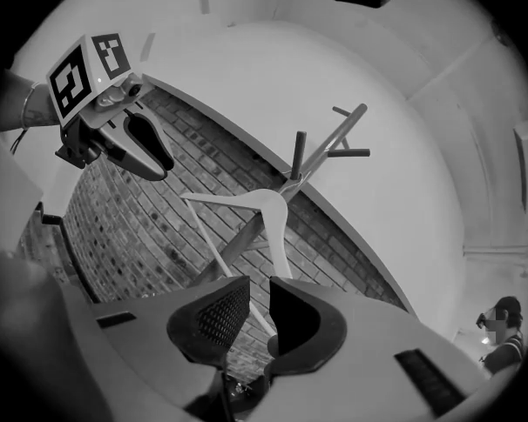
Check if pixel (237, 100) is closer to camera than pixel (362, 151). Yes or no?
no

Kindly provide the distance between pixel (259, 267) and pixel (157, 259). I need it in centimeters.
Roughly 48 cm in a straight line.

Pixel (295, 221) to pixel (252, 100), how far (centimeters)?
Roughly 58 cm in a straight line.

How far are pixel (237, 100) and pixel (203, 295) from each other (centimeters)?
Straight line: 68 cm.

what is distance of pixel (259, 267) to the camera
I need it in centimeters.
Pixel (259, 267) sits about 54 cm away.

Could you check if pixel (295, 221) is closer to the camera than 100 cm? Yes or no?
yes

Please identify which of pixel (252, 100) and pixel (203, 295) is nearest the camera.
I'd say pixel (203, 295).

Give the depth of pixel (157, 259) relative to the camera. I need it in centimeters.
Somewhere near 49 cm.

